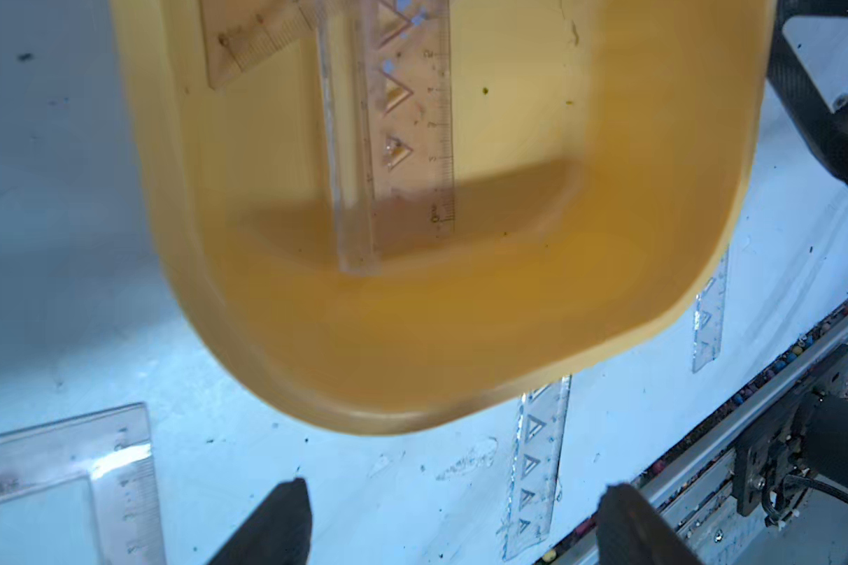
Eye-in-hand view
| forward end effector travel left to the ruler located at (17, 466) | 0.018 m |
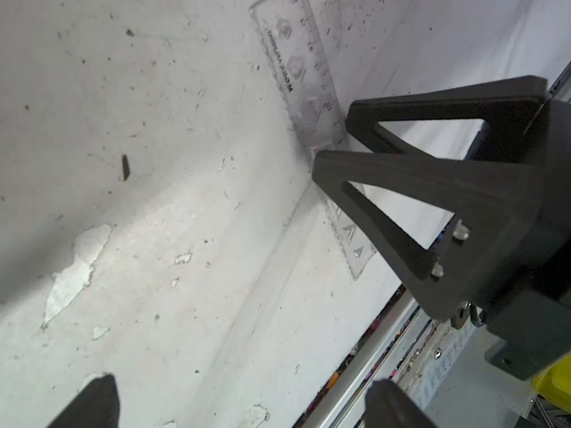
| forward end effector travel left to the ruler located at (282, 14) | 0.107 m |
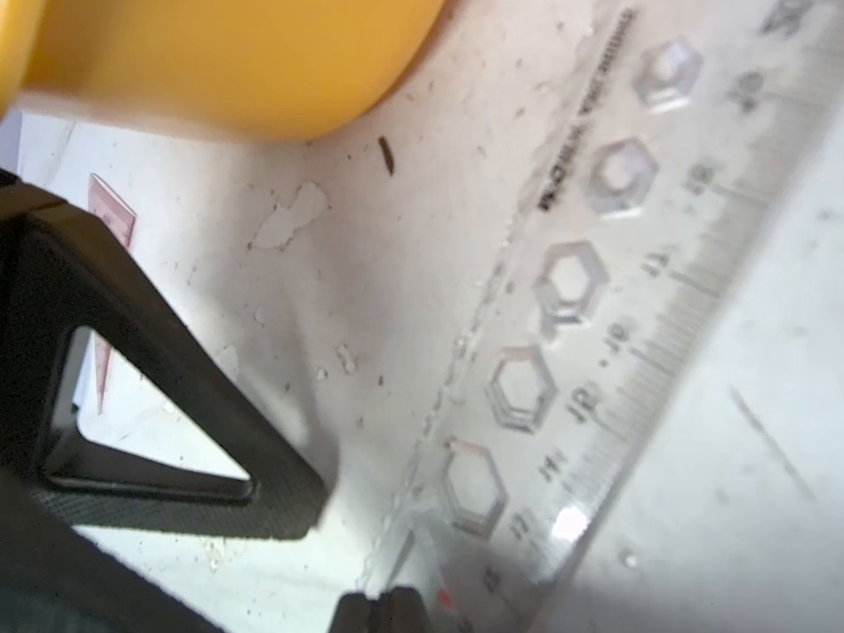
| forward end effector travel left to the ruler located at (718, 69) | 0.009 m |
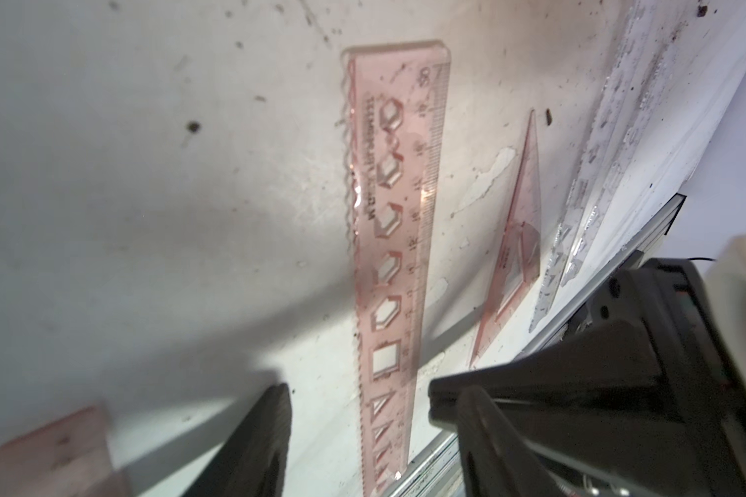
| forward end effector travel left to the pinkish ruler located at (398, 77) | 0.022 m |
